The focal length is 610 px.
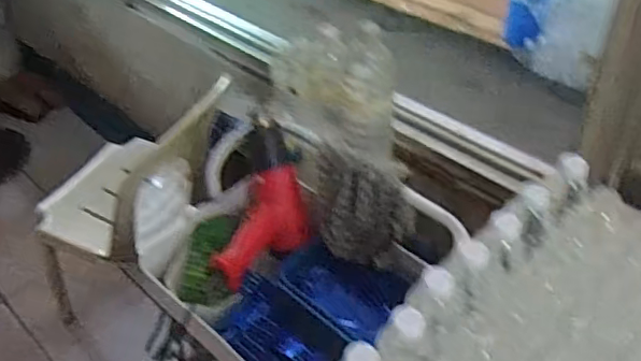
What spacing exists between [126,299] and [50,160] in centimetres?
97.4

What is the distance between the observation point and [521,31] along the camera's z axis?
234.9 cm

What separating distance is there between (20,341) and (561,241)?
145.6 centimetres

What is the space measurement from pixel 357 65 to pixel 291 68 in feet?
0.546

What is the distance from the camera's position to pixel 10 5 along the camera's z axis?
213.5cm

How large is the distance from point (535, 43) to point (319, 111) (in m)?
1.535

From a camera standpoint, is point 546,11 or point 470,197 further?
point 546,11

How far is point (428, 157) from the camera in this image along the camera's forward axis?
41.57 inches

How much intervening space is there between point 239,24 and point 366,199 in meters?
0.880

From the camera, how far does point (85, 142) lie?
2435mm

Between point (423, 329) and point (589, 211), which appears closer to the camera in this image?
point (423, 329)

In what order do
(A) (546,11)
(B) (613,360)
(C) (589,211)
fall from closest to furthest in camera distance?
(B) (613,360) → (C) (589,211) → (A) (546,11)

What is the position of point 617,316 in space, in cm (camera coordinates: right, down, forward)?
(27.5, 12.6, 56.1)

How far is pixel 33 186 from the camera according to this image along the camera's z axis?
2.318 metres

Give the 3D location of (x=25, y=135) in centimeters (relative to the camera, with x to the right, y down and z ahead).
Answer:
(-109.6, -16.6, 225.4)

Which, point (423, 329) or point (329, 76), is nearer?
point (423, 329)

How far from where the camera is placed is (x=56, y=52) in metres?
2.288

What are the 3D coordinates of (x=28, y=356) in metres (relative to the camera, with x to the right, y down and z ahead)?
(-0.757, 0.456, 1.574)

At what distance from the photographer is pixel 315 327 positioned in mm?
889

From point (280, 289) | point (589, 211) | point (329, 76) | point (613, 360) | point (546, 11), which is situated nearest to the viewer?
point (613, 360)

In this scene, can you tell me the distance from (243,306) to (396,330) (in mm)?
373

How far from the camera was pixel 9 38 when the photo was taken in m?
2.192

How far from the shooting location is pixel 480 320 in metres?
0.565
